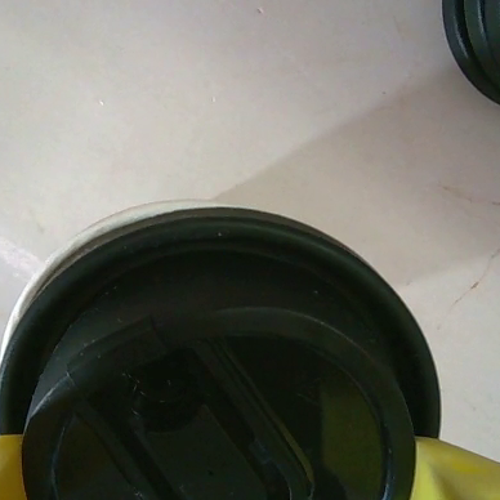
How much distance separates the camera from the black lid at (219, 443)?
About 9.4 centimetres

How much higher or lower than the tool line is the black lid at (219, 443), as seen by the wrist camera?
Up 0.4 centimetres

